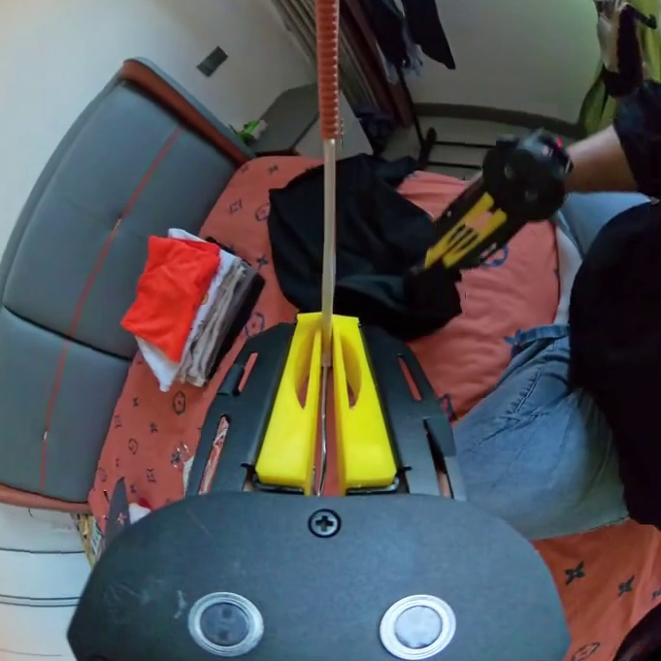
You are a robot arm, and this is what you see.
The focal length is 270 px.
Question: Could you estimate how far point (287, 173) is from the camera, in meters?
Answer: 0.842 meters

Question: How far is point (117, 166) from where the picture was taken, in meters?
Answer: 0.670 meters

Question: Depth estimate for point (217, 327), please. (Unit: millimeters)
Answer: 688 millimeters

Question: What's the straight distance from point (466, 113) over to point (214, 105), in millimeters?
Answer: 1508 millimeters

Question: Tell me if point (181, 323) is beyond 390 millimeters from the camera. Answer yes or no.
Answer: yes

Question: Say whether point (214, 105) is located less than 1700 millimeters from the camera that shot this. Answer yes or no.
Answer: yes

